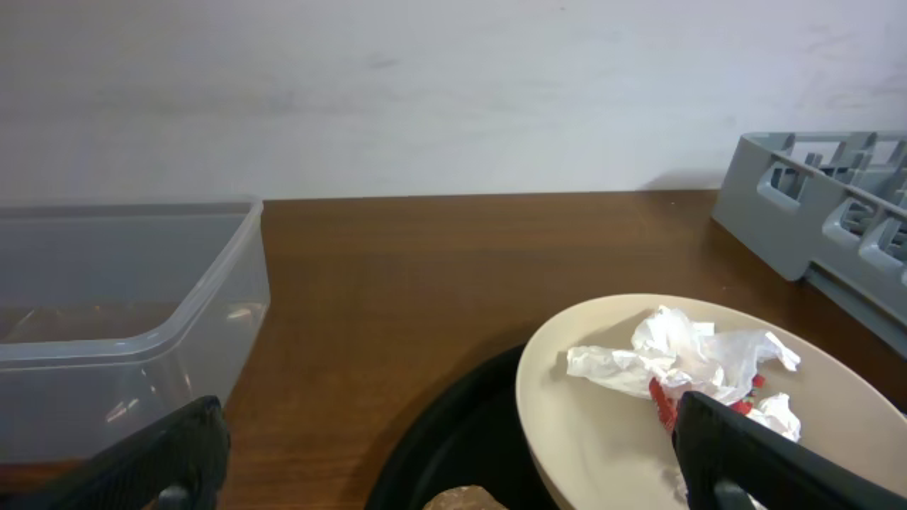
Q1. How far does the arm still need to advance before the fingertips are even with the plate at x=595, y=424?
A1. 0.145 metres in the pointing direction.

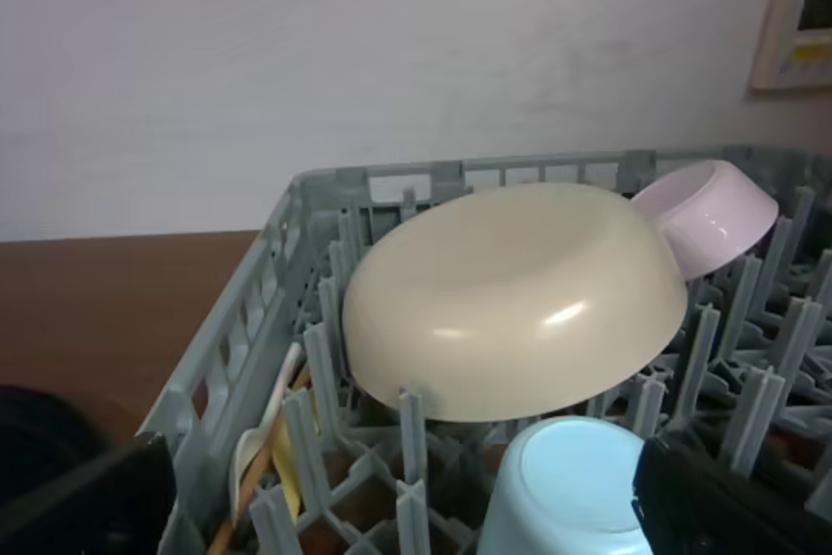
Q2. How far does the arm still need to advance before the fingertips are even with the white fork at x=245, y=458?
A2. 0.136 metres in the pointing direction.

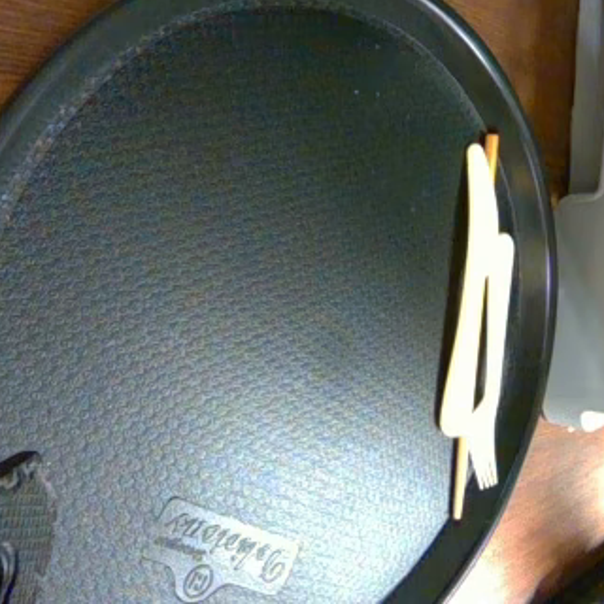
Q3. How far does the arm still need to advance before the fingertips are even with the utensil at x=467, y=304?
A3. 0.255 metres in the pointing direction.

